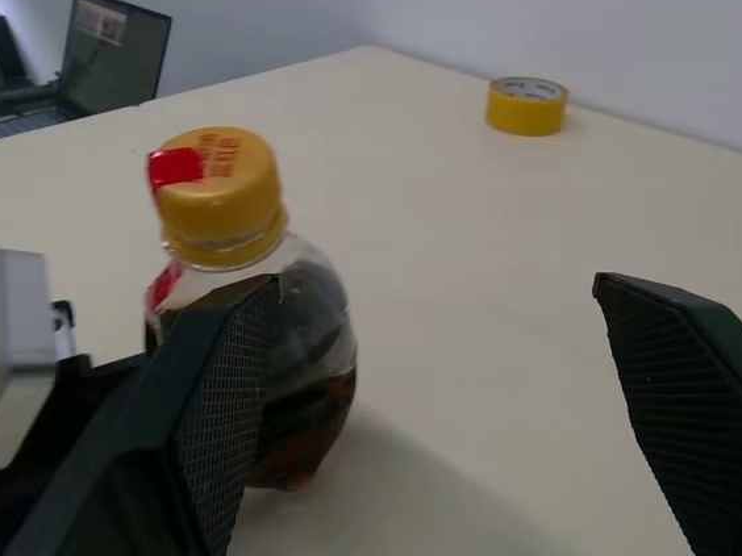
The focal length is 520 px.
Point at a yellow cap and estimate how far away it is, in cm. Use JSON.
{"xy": [224, 220], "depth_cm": 11.8}
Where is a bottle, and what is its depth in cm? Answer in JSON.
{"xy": [215, 184], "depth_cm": 11.7}
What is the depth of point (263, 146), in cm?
13.0
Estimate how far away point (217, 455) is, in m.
0.069
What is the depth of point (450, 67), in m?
0.732
